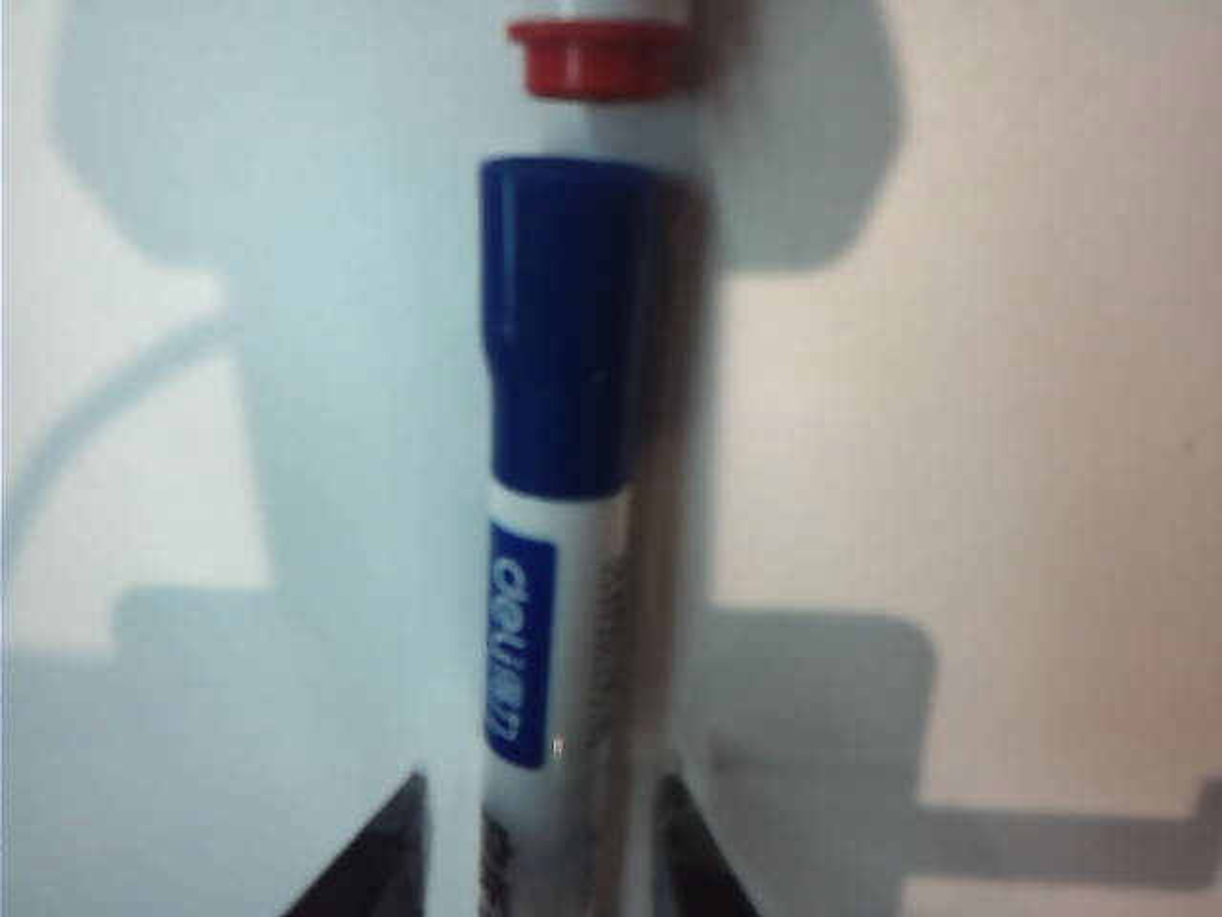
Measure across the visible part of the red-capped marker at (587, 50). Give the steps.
Actual size ~ 1.3 cm
Edge pixels: (526, 50), (676, 50)
Size in pixels = 676 - 526 = 150 px
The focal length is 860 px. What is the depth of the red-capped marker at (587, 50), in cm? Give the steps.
Distance from the camera = focal length * actual size / size in pixels = 860 * 1.3 / 150 = 7.5 cm
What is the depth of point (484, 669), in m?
0.111
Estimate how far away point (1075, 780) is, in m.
0.108
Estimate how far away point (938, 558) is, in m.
0.099
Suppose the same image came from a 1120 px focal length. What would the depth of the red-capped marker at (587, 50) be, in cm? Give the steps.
Distance from the camera = focal length * actual size / size in pixels = 1120 * 1.3 / 150 = 9.7 cm
